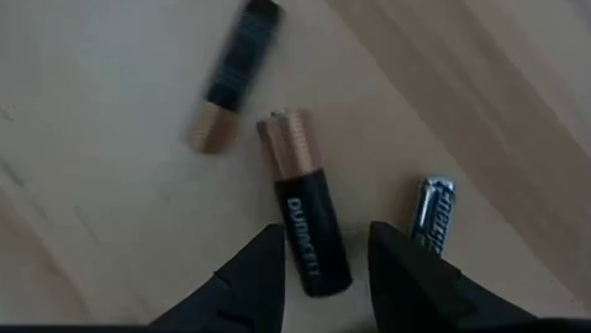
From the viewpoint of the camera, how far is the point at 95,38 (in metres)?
0.112

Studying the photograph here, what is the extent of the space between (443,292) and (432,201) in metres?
0.044

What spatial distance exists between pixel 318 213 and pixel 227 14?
60 millimetres

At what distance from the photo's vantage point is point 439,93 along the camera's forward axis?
111mm

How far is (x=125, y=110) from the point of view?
0.373 ft

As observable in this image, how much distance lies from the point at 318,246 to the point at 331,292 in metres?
0.014

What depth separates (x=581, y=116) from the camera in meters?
0.111

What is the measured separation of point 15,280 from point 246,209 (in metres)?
0.075

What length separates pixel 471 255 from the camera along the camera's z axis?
115 millimetres

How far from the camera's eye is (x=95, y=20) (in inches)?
4.39

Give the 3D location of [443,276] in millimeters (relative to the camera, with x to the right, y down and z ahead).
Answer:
(26, 20, 73)

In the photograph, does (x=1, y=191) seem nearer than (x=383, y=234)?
No

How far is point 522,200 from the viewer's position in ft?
0.371

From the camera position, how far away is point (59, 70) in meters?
0.113

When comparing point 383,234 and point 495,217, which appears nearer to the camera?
point 383,234

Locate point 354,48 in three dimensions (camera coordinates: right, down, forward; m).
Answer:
(0.016, -0.032, 0.111)

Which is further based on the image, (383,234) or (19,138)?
(19,138)

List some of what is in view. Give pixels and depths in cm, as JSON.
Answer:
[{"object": "black-and-copper battery", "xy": [306, 222], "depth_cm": 10.6}]
